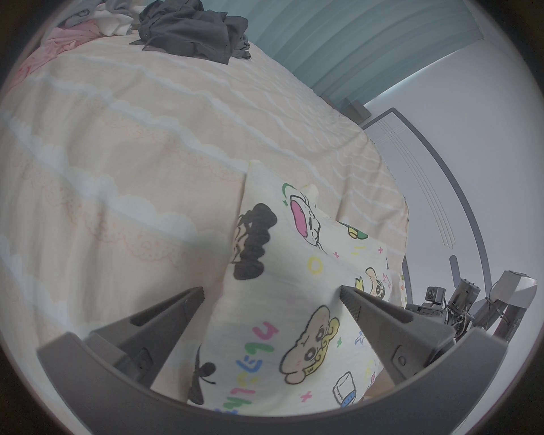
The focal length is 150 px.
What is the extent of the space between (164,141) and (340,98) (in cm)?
173.2

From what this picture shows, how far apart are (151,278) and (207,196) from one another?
0.067 m

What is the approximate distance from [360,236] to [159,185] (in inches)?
7.33

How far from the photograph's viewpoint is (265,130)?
0.192 metres

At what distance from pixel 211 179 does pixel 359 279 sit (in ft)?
0.498

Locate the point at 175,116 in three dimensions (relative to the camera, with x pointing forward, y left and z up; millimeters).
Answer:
(109, 93, 98)

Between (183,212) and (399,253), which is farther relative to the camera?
(399,253)

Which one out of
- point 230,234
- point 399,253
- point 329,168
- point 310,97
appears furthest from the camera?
point 310,97

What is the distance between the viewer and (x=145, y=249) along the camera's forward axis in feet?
0.222

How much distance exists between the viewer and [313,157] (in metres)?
0.257

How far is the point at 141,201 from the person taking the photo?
74 millimetres

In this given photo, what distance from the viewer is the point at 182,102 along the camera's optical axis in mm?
119

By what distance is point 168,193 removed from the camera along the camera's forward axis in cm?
8.7

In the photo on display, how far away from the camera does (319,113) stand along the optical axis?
534 mm

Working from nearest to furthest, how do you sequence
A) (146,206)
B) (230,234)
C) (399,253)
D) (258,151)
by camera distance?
(146,206) < (230,234) < (258,151) < (399,253)

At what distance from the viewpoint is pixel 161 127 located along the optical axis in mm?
96

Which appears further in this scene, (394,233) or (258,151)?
(394,233)

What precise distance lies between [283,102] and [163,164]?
33.6 centimetres

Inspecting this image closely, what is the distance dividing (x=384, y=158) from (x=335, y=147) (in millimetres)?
758

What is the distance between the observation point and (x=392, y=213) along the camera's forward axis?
16.03 inches

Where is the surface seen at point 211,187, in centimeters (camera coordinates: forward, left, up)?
(11.0, 4.8, 2.4)

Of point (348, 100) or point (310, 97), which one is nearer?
point (310, 97)

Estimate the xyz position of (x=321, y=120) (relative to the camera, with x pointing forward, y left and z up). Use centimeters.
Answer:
(46.7, -18.3, 35.9)
